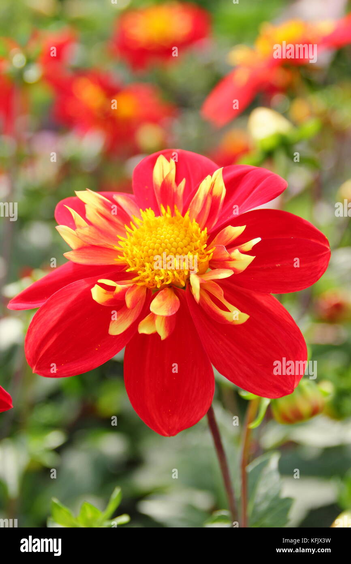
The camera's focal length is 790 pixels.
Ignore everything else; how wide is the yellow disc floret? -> ~0.03 m
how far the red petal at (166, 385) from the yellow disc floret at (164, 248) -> ~0.04 m
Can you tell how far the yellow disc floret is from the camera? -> ~0.23 m
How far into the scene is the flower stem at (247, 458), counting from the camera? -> ~0.25 m
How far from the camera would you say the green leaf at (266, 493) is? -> ~0.26 m
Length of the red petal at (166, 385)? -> ~0.04 m
